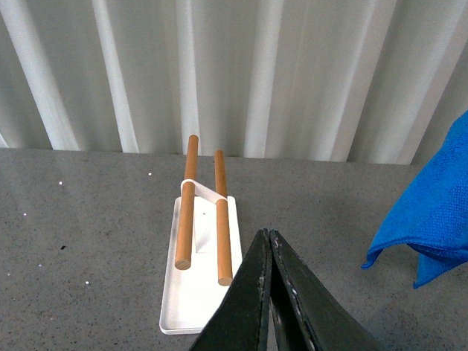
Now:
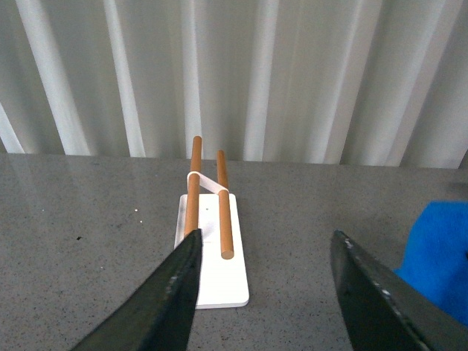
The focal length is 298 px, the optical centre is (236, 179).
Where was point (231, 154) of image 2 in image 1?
[231, 149]
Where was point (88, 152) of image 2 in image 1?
[77, 147]
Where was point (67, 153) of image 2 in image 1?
[54, 148]
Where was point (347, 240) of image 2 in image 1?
on the gripper
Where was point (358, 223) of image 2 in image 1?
[368, 230]
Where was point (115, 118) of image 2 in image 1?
[106, 111]
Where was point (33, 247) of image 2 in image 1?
[12, 258]
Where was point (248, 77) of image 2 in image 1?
[250, 67]
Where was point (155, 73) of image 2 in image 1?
[148, 62]
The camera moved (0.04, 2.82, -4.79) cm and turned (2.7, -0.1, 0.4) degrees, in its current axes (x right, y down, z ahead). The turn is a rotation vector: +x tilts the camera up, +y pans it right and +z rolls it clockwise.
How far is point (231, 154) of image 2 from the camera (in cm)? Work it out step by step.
Same point in image 1: (231, 149)
Lens distortion: small
With the camera's turn undone = (231, 149) rotated by (-2.7, 0.1, -0.4) degrees = (231, 163)
Parallax in y = 163 − 154 = 9 px, too small to triangulate
Depth by eye ≈ 76.9 cm
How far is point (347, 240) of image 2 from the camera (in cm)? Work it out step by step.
Same point in image 1: it moves with the camera, so can't triangulate
Depth by eye ≈ 9.3 cm
